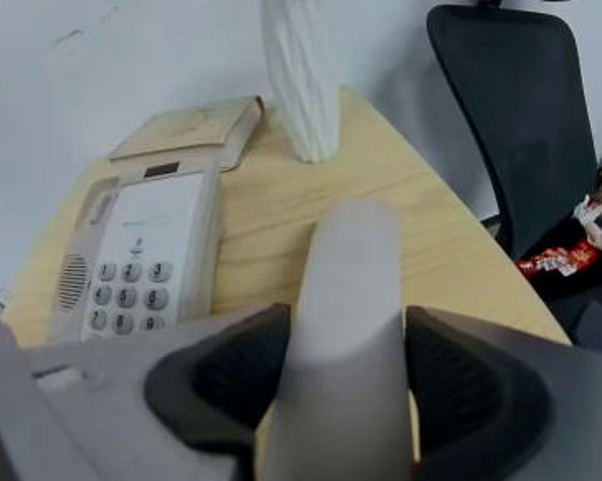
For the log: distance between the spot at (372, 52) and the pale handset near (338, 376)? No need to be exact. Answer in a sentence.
The real-world distance between the spot at (372, 52) and the pale handset near (338, 376) is approximately 544 mm.
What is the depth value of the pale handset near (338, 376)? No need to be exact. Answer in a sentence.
The pale handset near (338, 376) appears at a camera distance of 94 mm.
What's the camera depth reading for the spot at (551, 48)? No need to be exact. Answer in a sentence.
From the viewpoint of this photo, the spot at (551, 48) is 282 mm away.
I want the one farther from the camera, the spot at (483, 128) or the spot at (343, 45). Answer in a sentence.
Of the spot at (483, 128) and the spot at (343, 45), the one farther from the camera is the spot at (343, 45).
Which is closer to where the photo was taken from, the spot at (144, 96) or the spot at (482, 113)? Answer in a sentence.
Between the spot at (144, 96) and the spot at (482, 113), the one closer to the camera is the spot at (482, 113).
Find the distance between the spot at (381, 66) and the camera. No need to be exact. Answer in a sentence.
The camera is separated from the spot at (381, 66) by 425 mm.
